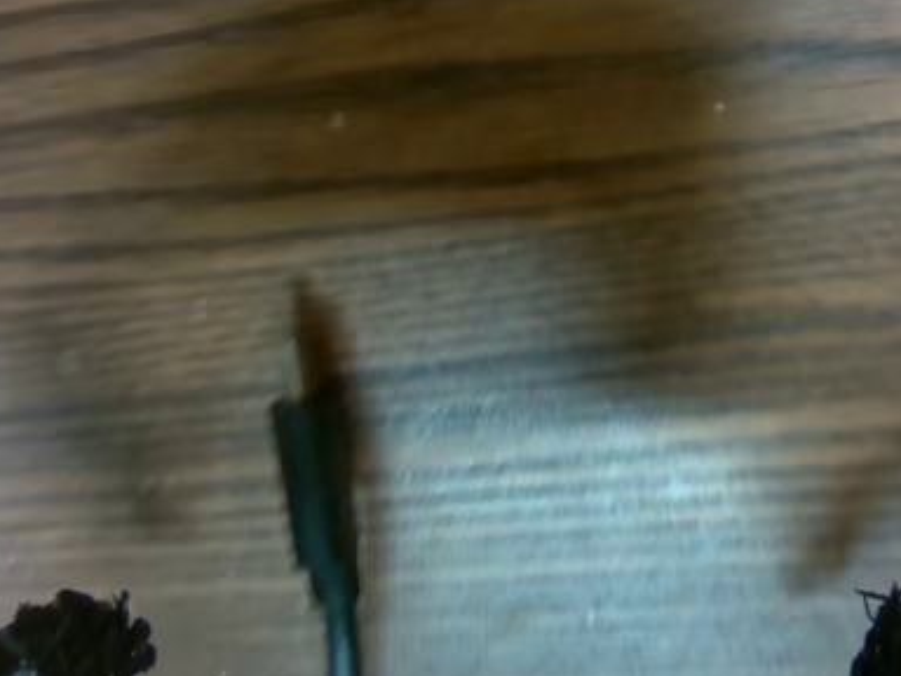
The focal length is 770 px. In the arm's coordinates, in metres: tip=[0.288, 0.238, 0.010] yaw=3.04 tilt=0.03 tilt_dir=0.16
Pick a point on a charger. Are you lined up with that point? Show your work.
Charger: at (315, 491)
Spot straight below the gripper: (502, 548)
Offset right in the picture ≈ -0.024 m
Offset up in the picture ≈ 0.013 m
Picture right, in the arm's axes = (cos(yaw), sin(yaw)) = (cos(3.04), sin(3.04)) = (-0.995, 0.101)
Picture up, in the arm's axes = (-sin(yaw), cos(yaw)) = (-0.101, -0.995)
Move = offset right × picture right + offset up × picture up = -0.024 × (-0.995, 0.101) + 0.013 × (-0.101, -0.995) = (0.023, -0.015) m
Goal = tip + move = (0.288, 0.238) + (0.023, -0.015) = (0.311, 0.223) m
Distance to move = √(0.023² + (-0.015)²) = 0.027 m
Lined up (within 0.02 m)? 0.027 ≥ 0.02, so no
